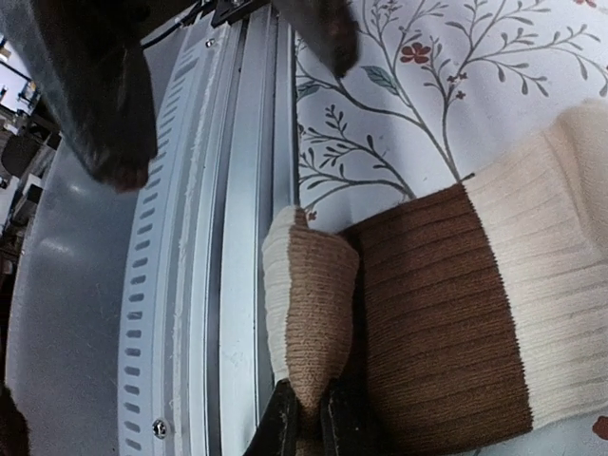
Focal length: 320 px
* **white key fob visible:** no
